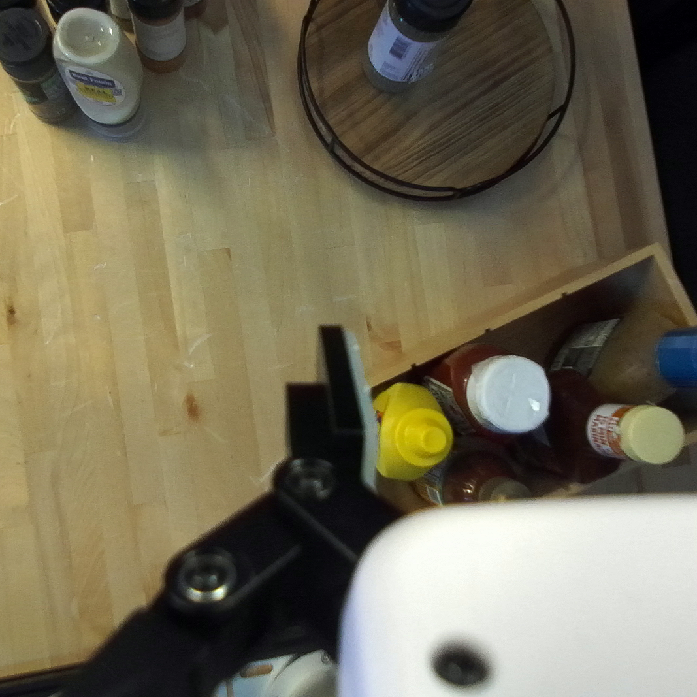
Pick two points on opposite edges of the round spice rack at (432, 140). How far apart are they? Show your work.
True size ~ 24.6 cm
Edges: (302, 100), (570, 100)
Apparent size = 570 - 302 = 268 px
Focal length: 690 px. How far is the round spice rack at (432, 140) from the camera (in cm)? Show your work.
Depth = focal length * true size / apparent size = 690 * 24.6 / 268 = 63.3 cm
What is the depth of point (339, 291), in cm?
61.2
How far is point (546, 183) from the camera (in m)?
0.64
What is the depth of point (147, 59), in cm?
58.8
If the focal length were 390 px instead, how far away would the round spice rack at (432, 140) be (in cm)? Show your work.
Depth = focal length * true size / apparent size = 390 * 24.6 / 268 = 35.8 cm
